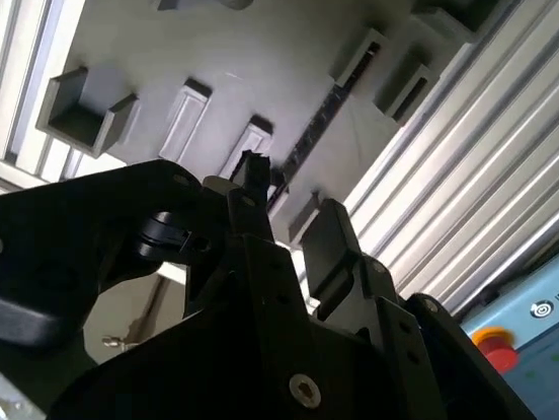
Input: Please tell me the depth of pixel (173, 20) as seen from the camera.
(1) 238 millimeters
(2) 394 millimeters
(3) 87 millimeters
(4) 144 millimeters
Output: (1)
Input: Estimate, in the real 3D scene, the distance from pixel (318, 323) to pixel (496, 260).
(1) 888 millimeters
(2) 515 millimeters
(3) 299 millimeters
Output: (3)
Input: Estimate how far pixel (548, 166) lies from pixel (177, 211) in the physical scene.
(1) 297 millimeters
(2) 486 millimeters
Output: (1)
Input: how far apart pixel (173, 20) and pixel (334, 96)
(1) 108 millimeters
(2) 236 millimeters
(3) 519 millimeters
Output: (1)
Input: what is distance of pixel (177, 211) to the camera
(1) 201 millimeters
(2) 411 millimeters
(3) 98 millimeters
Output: (3)
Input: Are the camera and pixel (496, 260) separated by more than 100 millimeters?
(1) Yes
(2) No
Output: (1)
